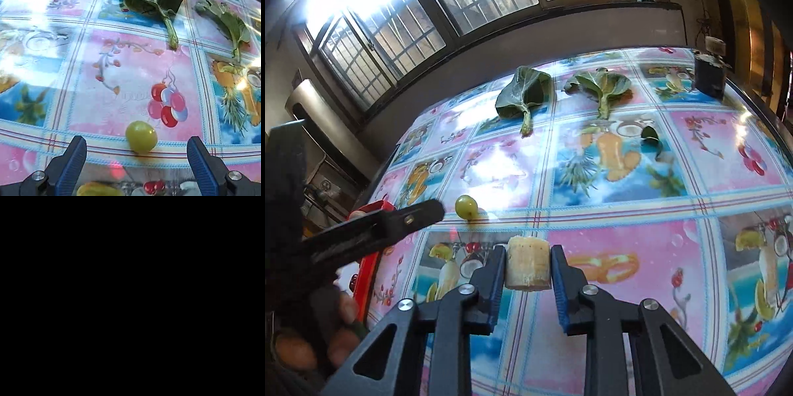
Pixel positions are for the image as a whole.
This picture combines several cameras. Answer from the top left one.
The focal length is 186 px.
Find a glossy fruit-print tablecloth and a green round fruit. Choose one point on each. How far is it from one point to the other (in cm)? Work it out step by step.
Glossy fruit-print tablecloth: at (109, 73), depth ≈ 18.0 cm
Green round fruit: at (141, 137), depth ≈ 13.4 cm
Gap in the image plane ≈ 5.9 cm
Depth gap = 18.0 - 13.4 = 4.6 cm
Distance = √(gap in the image plane² + depth gap²) = √(5.9² + 4.6²) = 7.5 cm
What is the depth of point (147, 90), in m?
0.179
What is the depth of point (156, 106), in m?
0.171
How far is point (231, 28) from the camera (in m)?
0.251
